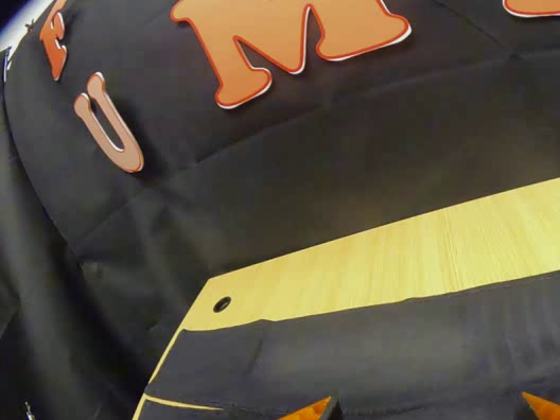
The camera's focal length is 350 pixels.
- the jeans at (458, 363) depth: 0.289 m
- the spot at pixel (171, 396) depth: 0.540 m
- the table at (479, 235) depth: 0.482 m
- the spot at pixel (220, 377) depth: 0.515 m
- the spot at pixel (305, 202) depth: 0.684 m
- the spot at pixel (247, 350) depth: 0.542 m
